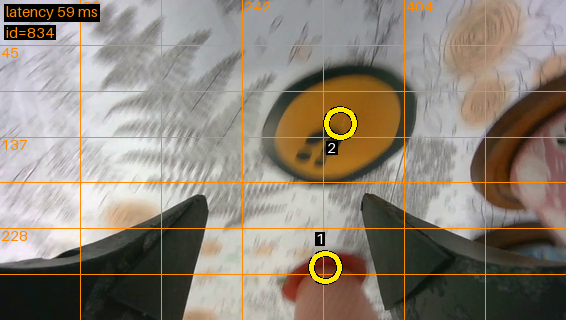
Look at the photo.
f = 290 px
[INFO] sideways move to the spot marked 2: 3.3 cm right
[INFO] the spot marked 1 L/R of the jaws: right
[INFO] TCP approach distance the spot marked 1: 1.2 cm
